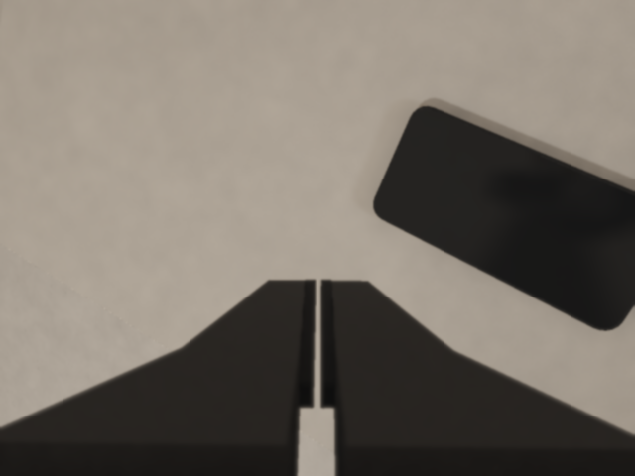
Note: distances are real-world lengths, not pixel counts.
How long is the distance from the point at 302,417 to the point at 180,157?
22.6 centimetres

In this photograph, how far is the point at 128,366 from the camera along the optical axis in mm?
1366

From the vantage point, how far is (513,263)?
0.300 m

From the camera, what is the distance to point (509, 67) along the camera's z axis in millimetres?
292

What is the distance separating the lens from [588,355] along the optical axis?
299 mm

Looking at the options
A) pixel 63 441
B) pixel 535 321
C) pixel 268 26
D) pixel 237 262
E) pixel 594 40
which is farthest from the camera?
pixel 237 262

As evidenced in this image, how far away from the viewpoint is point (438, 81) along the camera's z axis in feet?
1.017

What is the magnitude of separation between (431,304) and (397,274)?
1.17 inches

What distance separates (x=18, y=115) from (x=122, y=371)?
3.461 feet

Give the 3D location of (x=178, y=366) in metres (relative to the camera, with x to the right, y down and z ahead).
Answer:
(-0.017, 0.016, 0.063)

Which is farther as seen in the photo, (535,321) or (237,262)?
(237,262)

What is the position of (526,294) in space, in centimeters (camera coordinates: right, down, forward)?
(12.4, 3.3, 30.2)

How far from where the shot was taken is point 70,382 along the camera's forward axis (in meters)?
1.478

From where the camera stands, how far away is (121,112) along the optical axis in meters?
0.419

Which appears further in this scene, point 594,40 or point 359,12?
point 359,12

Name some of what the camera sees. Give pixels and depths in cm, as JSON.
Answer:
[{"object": "phone", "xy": [515, 215], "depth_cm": 29.6}]

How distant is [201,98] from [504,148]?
0.223 metres

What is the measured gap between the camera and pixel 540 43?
0.283m
